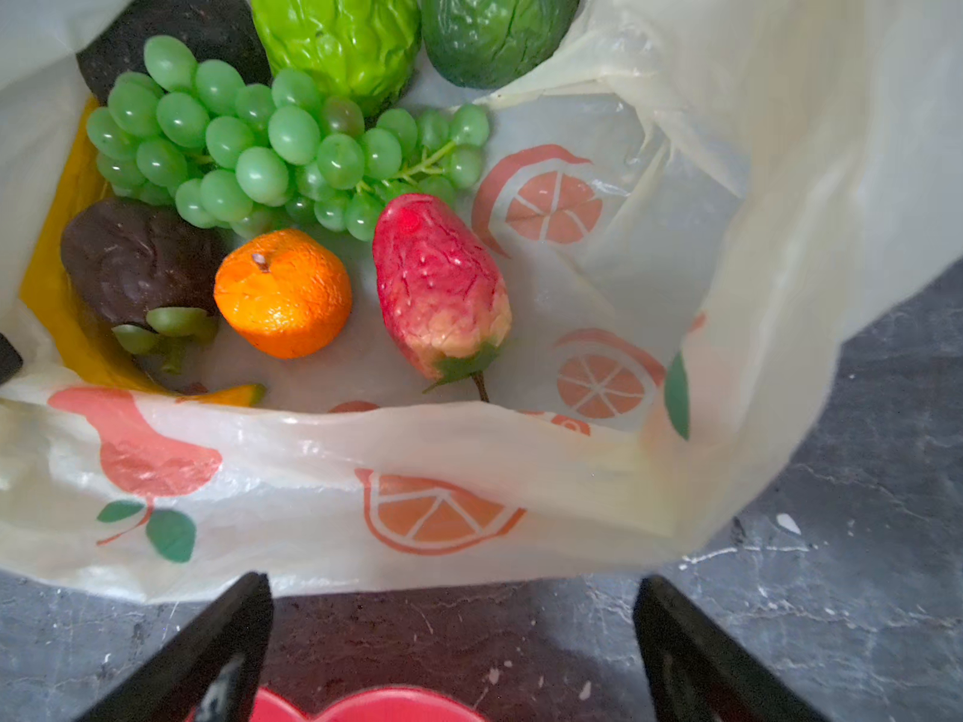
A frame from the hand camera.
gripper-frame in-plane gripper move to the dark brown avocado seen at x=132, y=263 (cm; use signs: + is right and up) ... -12.9, +4.7
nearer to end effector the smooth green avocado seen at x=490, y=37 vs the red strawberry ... red strawberry
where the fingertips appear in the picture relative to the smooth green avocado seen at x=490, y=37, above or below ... below
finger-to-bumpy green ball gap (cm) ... 19.1
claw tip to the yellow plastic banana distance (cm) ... 20.3
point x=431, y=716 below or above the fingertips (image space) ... below
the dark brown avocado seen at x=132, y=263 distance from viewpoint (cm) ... 16.5
